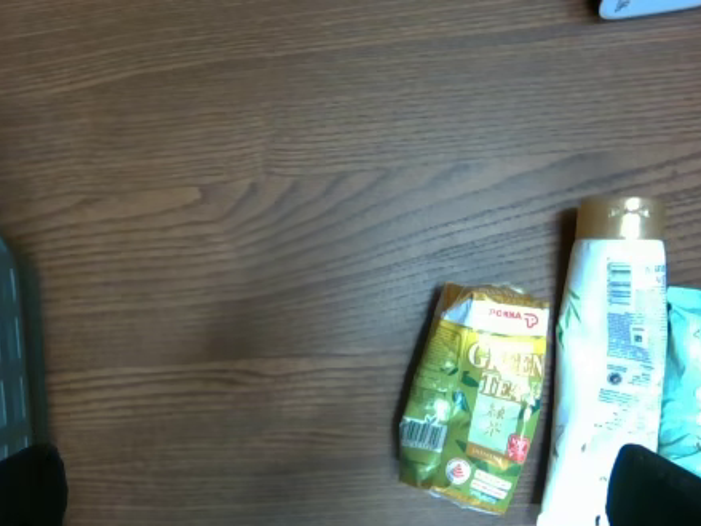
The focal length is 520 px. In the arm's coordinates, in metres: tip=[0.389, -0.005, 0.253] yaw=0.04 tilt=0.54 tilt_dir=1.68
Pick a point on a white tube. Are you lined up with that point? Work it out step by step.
White tube: at (610, 326)
Going straight down, the gripper lands at: (342, 369)
Offset right in the picture ≈ 0.159 m
Offset up in the picture ≈ 0.029 m
Picture right, in the arm's axes = (cos(yaw), sin(yaw)) = (cos(0.04), sin(0.04)) = (0.999, 0.040)
Picture up, in the arm's axes = (-sin(yaw), cos(yaw)) = (-0.040, 0.999)
Move = offset right * picture right + offset up * picture up = 0.159 * (0.999, 0.040) + 0.029 * (-0.040, 0.999) = (0.158, 0.035) m
New position = tip + move = (0.389, -0.005) + (0.158, 0.035) = (0.547, 0.030) m
Length of the move = sqrt(0.158^2 + 0.035^2) = 0.162 m
Lined up (within 0.02 m)? 0.162 >= 0.02, so no
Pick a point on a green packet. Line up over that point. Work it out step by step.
Green packet: at (470, 422)
Going straight down, the gripper lands at: (342, 369)
Offset right in the picture ≈ 0.077 m
Offset up in the picture ≈ -0.029 m
Picture right, in the arm's axes = (cos(yaw), sin(yaw)) = (cos(0.04), sin(0.04)) = (0.999, 0.040)
Picture up, in the arm's axes = (-sin(yaw), cos(yaw)) = (-0.040, 0.999)
Move = offset right * picture right + offset up * picture up = 0.077 * (0.999, 0.040) + (-0.029) * (-0.040, 0.999) = (0.078, -0.026) m
New position = tip + move = (0.389, -0.005) + (0.078, -0.026) = (0.467, -0.031) m
Length of the move = sqrt(0.078^2 + (-0.026)^2) = 0.082 m
Lined up to begin with (within 0.02 m)? 0.082 >= 0.02, so no
